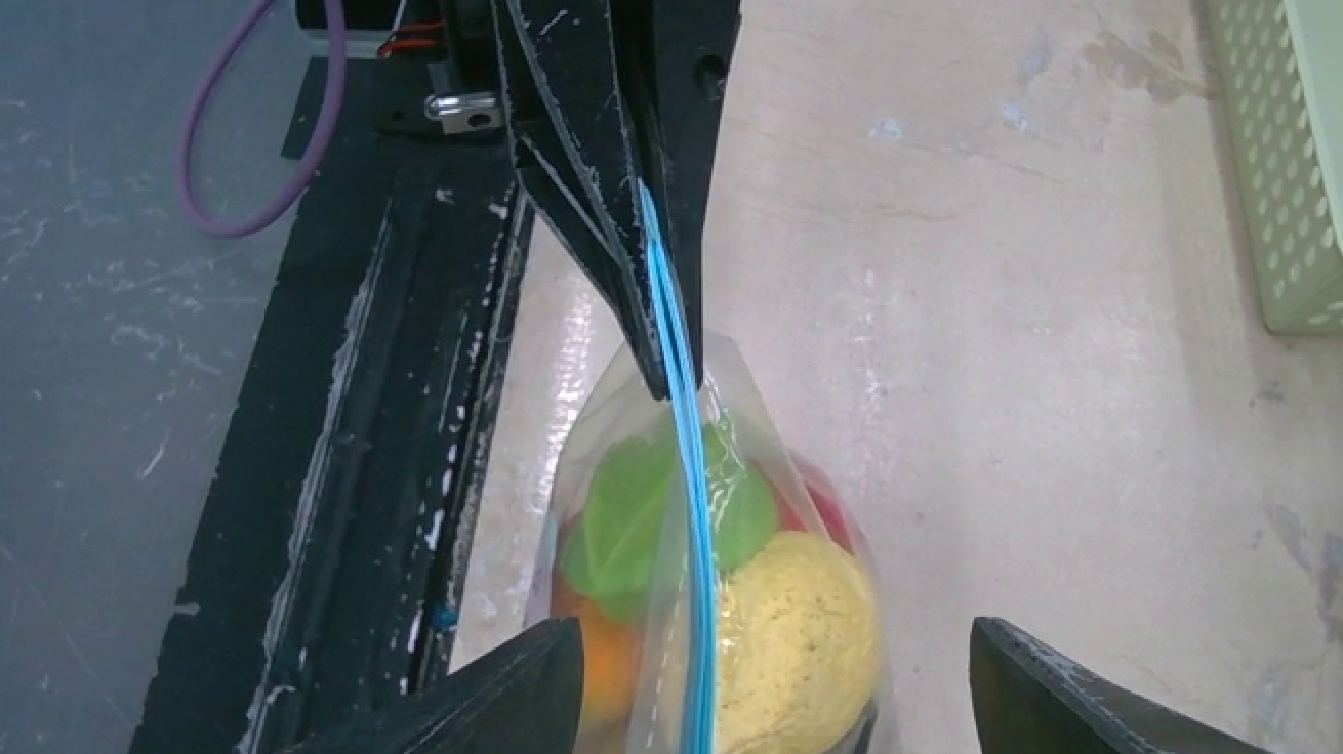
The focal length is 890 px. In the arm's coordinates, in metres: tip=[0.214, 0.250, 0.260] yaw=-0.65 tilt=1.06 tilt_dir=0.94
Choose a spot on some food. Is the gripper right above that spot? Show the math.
Food: pixel (800, 630)
Going straight down, the gripper lands at: (784, 663)
Error right in the picture ≈ 0.006 m
Error up in the picture ≈ 0.009 m
Picture right, in the arm's axes = (cos(yaw), sin(yaw)) = (cos(-0.65), sin(-0.65)) = (0.796, -0.605)
Picture up, in the arm's axes = (-sin(yaw), cos(yaw)) = (0.605, 0.796)
Move = error right × picture right + error up × picture up = 0.006 × (0.796, -0.605) + 0.009 × (0.605, 0.796) = (0.010, 0.004) m
Target = tip + move = (0.214, 0.250) + (0.010, 0.004) = (0.224, 0.254) m
Distance to move = √(0.010² + 0.004²) = 0.011 m
Lined up (within 0.02 m)? 0.011 < 0.02, so yes
